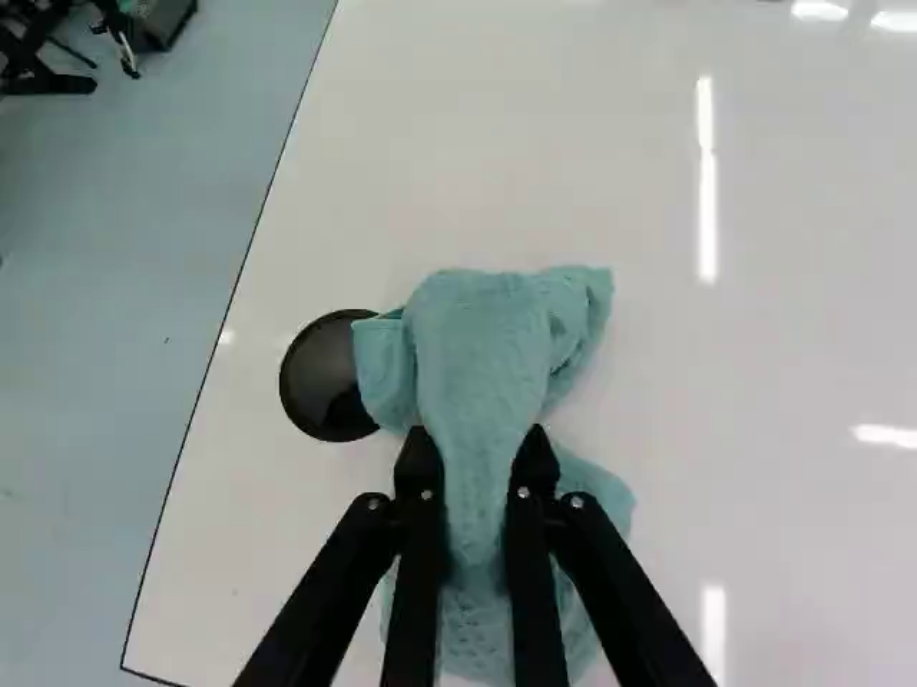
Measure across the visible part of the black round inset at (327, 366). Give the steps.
Real span ≈ 8.5 cm
Opposite edges: (327, 315), (329, 441)
Apparent span = √((329 - 327)² + (441 - 315)²) = 126 px
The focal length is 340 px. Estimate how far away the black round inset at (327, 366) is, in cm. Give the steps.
Distance from the camera = focal length · real span / apparent span = 340 · 8.5 / 126 = 22.9 cm
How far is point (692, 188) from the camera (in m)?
0.248
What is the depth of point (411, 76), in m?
0.294
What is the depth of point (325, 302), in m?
0.240
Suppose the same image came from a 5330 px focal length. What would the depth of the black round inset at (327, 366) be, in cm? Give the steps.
Distance from the camera = focal length · real span / apparent span = 5330 · 8.5 / 126 = 359.6 cm
